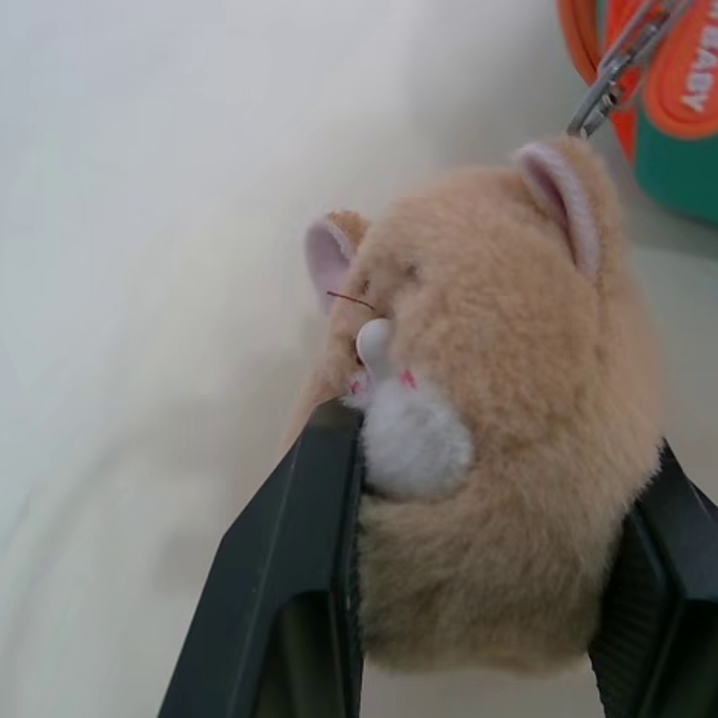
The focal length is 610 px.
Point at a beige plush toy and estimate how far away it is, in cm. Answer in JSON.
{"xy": [492, 464], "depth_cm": 6.8}
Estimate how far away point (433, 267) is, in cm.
7.9
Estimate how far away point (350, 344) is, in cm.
9.2
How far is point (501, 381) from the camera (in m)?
0.069
